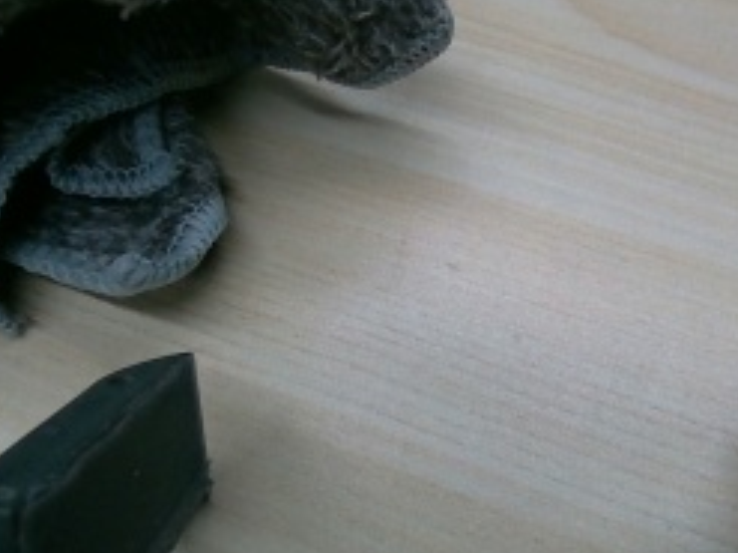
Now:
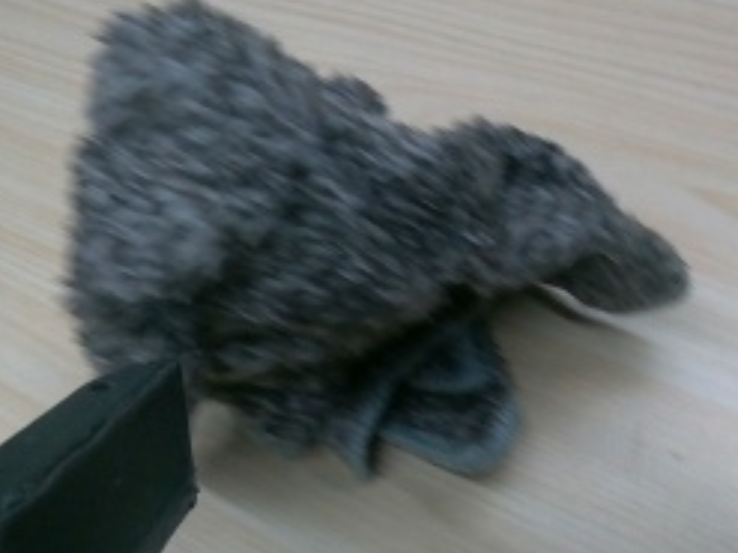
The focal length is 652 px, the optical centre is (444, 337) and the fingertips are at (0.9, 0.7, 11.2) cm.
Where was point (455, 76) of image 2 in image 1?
out of view
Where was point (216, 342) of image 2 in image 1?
out of view
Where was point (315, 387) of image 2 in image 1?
out of view
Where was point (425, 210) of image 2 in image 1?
out of view
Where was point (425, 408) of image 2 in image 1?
[88, 221]
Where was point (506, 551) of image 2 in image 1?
[208, 408]
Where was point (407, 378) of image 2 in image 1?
[42, 171]
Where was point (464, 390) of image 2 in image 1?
[142, 190]
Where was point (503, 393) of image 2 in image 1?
[200, 192]
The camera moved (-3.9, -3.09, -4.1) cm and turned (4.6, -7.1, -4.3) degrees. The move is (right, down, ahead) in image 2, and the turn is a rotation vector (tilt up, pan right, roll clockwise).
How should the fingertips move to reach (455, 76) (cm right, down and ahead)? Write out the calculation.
Same point in image 1: out of view, so can't triangulate
Depth ~ 23.9 cm
Right of the camera = (x - centre x) * depth / focal length = (455 - 444) * 23.9 / 652 = 0.4 cm
Down from the camera = (y - centre y) * depth / focal length = (76 - 337) * 23.9 / 652 = -9.6 cm
Offset = (right, down, depth) - fingertips = (0.4, -9.6, 23.9) - (0.9, 0.7, 11.2) = (-0.5, -10.3, 12.7) cm
Between the fingers? no
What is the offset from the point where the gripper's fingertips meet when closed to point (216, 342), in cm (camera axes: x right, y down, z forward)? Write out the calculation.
Same point in image 1: out of view, so can't triangulate
Depth ~ 12.6 cm
Right of the camera = (x - centre x) * depth / focal length = (216 - 444) * 12.6 / 652 = -4.4 cm
Down from the camera = (y - centre y) * depth / focal length = (342 - 337) * 12.6 / 652 = 0.1 cm
Offset = (right, down, depth) - fingertips = (-4.4, 0.1, 12.6) - (0.9, 0.7, 11.2) = (-5.3, -0.6, 1.4) cm
Between the fingers? no
